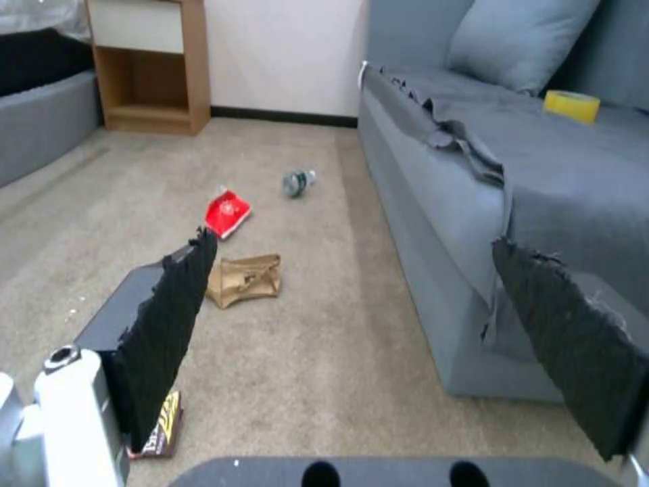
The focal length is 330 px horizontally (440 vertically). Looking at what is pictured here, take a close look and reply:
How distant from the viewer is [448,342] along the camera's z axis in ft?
1.916

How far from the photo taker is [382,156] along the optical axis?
107.7cm

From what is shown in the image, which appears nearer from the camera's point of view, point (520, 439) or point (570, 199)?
point (570, 199)

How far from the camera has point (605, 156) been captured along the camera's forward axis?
569mm

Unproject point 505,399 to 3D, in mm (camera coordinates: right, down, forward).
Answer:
(332, 214, 600)

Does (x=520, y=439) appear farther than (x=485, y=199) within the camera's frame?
Yes

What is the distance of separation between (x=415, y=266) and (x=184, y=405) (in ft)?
1.694

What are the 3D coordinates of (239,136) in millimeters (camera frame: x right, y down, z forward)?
(-415, -392, 1595)

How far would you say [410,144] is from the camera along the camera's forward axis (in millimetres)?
732

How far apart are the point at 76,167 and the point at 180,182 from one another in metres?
0.387

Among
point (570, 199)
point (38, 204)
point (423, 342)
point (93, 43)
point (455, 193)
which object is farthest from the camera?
point (93, 43)

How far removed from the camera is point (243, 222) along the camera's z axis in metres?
0.996

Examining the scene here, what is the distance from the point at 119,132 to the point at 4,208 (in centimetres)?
65.2

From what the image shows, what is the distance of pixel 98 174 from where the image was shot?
1.148 m

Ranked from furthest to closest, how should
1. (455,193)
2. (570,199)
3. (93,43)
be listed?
(93,43) > (455,193) > (570,199)

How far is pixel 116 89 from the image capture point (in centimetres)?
153.3

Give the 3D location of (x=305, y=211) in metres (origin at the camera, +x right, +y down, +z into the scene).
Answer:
(-0.065, -0.082, 1.087)

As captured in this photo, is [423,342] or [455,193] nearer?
[455,193]

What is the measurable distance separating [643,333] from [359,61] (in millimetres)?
1861

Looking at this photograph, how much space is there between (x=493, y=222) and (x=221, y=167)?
43.19 inches

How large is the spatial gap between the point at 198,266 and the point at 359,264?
2.607 ft

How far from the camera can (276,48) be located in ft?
5.688

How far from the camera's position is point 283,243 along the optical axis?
3.048 feet
